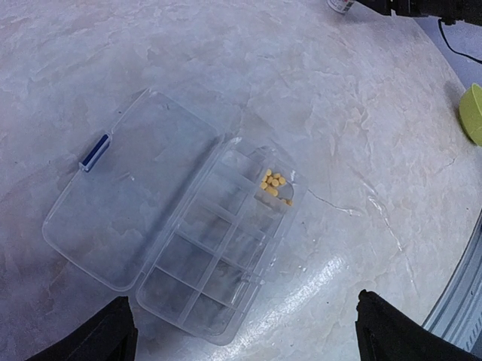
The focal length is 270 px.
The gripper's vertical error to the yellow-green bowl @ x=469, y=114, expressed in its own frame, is 5 cm up.
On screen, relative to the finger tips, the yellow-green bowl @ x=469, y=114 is higher.
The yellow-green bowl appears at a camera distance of 30 cm.
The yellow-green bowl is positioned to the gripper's right.
